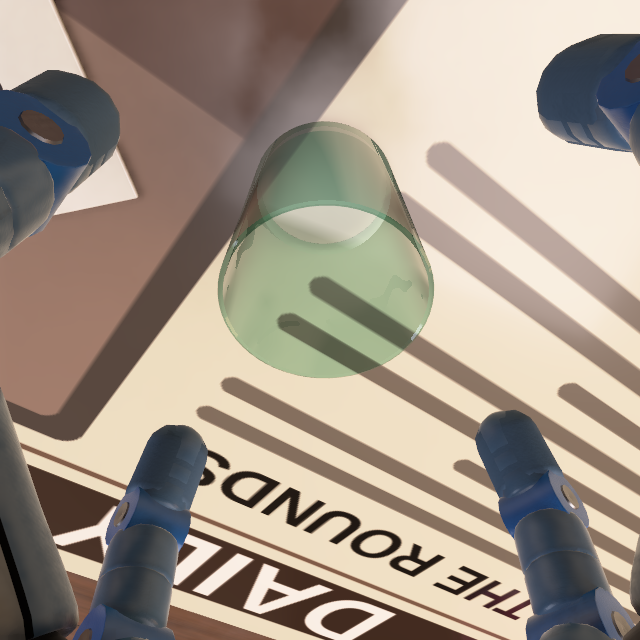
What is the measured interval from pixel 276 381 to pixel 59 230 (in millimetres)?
148

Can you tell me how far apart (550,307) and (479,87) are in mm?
132

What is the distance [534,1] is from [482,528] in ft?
1.205

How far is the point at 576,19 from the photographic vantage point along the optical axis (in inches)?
9.06

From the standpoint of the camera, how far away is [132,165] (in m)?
0.267

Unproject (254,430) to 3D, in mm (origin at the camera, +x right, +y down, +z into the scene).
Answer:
(-43, 73, 378)

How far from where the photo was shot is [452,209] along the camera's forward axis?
0.281 m

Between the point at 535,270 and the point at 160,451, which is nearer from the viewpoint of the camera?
the point at 160,451

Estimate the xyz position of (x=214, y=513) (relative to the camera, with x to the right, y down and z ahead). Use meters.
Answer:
(-0.080, 0.148, 0.435)

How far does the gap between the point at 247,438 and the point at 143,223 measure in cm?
16.6

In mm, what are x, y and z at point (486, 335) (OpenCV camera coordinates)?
(96, 9, 330)

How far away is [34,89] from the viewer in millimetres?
93

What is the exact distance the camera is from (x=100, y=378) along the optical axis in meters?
0.350

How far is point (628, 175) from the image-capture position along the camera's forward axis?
0.888 ft

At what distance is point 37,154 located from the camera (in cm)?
8.2

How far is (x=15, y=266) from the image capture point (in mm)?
301

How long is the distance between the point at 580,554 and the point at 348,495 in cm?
30.3

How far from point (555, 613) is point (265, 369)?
0.240m

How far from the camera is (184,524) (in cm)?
15.2

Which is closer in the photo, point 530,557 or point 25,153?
point 25,153

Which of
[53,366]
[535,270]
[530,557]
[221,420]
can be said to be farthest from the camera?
[221,420]

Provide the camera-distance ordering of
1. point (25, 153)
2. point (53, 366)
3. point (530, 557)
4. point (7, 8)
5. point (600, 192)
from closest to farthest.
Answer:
point (25, 153), point (530, 557), point (7, 8), point (600, 192), point (53, 366)
